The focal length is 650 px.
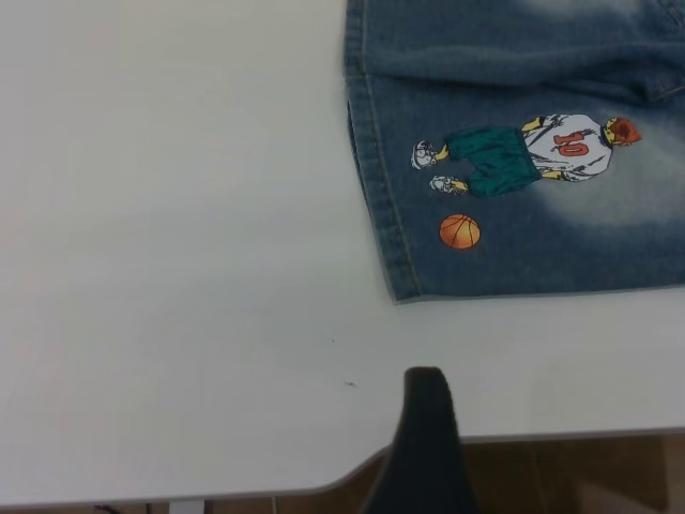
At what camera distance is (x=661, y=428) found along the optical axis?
15.49 inches

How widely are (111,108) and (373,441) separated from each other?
32.7 centimetres

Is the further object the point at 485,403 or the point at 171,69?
the point at 171,69

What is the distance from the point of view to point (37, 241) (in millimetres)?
458

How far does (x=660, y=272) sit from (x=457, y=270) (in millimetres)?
133

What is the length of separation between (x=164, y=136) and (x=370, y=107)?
158mm

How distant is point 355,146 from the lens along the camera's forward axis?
0.487 meters

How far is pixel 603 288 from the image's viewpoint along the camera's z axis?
43.0 centimetres

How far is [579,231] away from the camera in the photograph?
0.449 metres

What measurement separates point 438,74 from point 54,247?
307 millimetres

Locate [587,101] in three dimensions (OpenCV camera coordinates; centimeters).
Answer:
(17.9, -12.3, 49.9)

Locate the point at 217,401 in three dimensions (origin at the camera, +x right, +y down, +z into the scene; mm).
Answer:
(-80, 84, 402)

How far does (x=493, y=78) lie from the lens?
0.498 m

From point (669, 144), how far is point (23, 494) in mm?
485

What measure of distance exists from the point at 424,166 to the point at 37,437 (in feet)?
1.006

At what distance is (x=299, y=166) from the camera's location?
19.07 inches

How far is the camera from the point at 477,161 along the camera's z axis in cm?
47.7

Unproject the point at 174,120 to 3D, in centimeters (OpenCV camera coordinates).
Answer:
(-13.4, -11.0, 50.8)

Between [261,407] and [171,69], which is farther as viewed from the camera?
[171,69]

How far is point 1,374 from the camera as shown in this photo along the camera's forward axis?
1.355 feet

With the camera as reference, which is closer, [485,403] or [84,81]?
[485,403]
